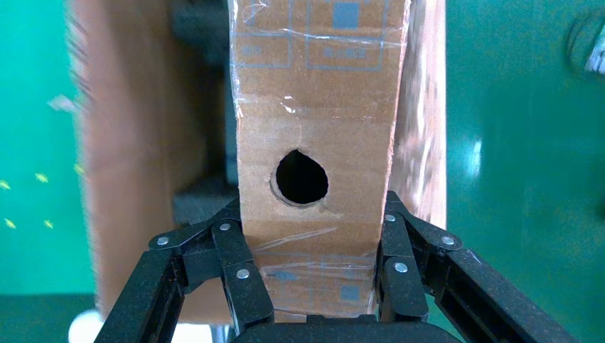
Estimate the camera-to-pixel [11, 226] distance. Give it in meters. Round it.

Maybe 0.49 m.

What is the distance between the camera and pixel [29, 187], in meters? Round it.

Looks like 0.47 m.

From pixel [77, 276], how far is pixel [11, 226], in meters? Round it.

I'd say 0.13 m.

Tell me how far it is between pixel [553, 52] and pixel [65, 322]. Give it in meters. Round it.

It comes to 0.87 m.

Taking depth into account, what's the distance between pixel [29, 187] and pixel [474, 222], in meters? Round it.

Around 0.69 m.

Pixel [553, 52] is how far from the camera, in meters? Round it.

It's about 0.42 m away.

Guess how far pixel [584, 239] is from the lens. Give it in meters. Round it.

Somewhere near 0.49 m.

